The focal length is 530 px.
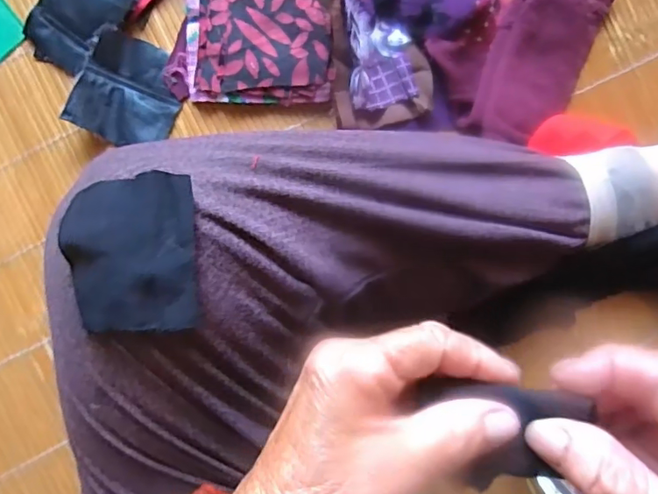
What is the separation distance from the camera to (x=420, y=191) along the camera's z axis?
29.0cm

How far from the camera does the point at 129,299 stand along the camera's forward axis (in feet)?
0.74

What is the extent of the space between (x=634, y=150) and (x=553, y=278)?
103 millimetres

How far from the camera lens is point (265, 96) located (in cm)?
37.2

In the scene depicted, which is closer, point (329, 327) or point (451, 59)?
point (329, 327)

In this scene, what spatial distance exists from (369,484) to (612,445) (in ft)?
0.29

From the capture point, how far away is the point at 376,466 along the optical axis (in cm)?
18.8

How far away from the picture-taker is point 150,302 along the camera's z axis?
0.748 feet

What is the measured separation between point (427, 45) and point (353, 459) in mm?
293

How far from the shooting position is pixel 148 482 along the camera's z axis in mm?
280

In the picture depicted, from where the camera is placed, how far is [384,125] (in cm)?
38.0

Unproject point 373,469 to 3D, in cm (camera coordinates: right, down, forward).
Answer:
(1.6, 7.5, 18.7)

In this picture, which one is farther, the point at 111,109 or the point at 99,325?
the point at 111,109

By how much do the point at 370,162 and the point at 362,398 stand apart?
139 millimetres

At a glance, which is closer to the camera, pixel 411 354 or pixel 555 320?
pixel 411 354

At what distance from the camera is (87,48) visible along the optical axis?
368 millimetres

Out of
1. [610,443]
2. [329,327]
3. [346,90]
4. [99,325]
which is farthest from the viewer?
[346,90]

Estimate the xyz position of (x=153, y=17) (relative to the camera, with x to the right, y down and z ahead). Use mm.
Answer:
(-127, -167, 377)

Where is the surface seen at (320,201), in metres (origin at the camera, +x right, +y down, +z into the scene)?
(-0.004, -0.023, 0.256)

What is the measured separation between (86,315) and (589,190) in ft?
0.99

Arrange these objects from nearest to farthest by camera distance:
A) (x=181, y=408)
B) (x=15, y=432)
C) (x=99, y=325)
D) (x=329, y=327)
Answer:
(x=99, y=325) < (x=181, y=408) < (x=329, y=327) < (x=15, y=432)

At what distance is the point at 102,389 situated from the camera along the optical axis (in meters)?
0.25

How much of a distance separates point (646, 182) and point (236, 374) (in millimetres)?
286
